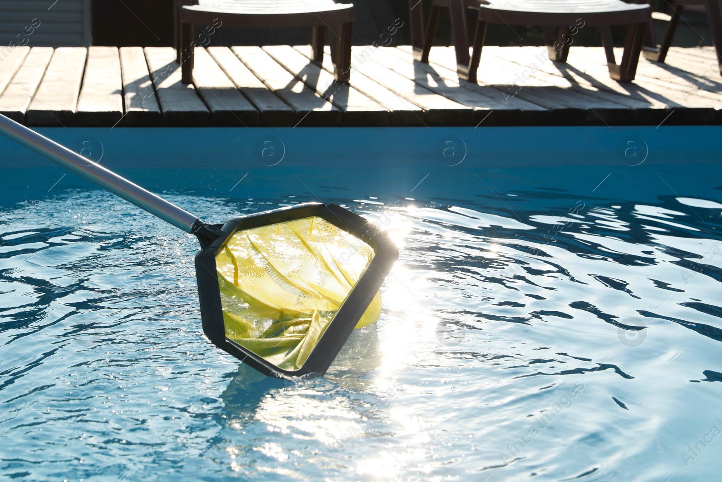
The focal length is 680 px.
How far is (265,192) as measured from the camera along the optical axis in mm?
3205

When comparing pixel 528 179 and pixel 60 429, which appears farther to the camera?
pixel 528 179

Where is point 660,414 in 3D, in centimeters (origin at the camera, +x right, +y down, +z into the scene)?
(75, 43, 170)

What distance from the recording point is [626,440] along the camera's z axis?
1588mm

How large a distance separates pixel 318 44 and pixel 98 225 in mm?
2376

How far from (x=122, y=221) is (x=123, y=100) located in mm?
957

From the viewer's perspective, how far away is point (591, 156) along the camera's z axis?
3748 mm

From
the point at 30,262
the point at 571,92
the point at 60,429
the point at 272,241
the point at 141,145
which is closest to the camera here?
the point at 60,429

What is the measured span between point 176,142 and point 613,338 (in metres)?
2.30

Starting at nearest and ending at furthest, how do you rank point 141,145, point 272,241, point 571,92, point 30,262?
point 272,241 → point 30,262 → point 141,145 → point 571,92

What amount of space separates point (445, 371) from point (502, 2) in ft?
9.82

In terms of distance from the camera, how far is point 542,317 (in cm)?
211

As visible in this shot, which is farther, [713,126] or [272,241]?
[713,126]

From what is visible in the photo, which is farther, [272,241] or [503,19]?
[503,19]

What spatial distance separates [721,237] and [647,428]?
1476 mm

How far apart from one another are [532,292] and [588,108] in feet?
5.70

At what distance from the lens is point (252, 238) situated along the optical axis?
6.33 feet

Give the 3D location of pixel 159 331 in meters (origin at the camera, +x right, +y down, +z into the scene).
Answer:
(-0.57, 0.26, 1.93)

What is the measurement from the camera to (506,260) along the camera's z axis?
2512mm

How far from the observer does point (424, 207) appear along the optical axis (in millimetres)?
3084

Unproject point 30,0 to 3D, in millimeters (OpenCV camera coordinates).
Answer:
(-3201, -2323, 6592)

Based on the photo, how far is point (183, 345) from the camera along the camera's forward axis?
1872 mm

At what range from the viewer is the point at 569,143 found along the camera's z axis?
3732mm
